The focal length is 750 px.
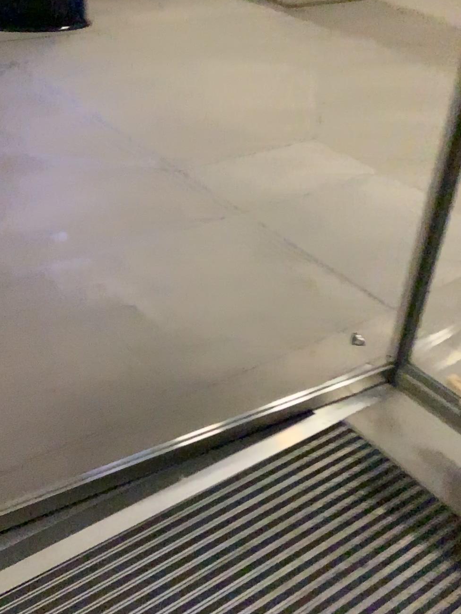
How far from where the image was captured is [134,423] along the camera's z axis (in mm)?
2022

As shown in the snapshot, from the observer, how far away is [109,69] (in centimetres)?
465

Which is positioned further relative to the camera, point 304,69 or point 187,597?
point 304,69

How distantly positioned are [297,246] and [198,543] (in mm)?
1495

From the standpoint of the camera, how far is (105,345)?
2308mm

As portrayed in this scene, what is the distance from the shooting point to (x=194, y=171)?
3.43m

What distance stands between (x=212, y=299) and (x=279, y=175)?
3.63 ft

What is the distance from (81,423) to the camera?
2.01 metres

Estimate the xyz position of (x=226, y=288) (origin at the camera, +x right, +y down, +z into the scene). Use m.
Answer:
(-0.01, -0.06, 2.64)

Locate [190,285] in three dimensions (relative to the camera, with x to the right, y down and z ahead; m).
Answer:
(-0.14, -0.08, 2.64)

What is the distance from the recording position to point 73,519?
1.72 metres

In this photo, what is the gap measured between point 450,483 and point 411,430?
201mm

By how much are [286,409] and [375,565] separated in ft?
1.73

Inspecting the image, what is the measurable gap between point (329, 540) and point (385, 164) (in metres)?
2.35

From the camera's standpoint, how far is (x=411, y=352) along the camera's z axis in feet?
7.73

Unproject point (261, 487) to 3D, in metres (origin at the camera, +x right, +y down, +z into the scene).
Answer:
(0.08, 0.45, 1.86)

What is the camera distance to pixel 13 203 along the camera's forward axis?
3.05 m

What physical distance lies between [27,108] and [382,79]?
2227mm

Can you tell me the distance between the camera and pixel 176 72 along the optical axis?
466cm
